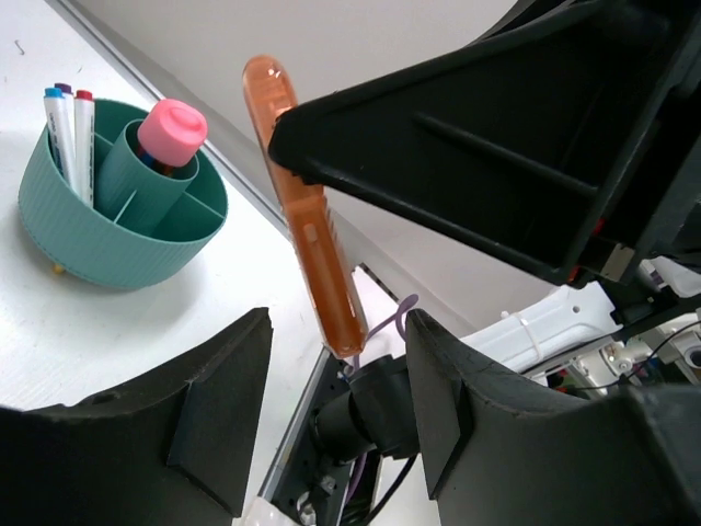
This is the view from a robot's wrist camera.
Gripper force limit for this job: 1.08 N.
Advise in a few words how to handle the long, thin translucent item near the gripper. Grip gently and keep it steady.
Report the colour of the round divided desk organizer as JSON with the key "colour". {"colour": "teal"}
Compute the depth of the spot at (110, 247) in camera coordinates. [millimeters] Looks like 315 millimetres.
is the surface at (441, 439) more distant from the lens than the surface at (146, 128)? No.
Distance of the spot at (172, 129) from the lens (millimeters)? The spot at (172, 129) sits about 311 millimetres away.
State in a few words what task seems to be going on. Robot arms handling an orange item.
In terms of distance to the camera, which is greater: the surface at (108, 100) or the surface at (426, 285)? The more distant is the surface at (426, 285).
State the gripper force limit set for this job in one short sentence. The gripper force limit is 1.08 N.
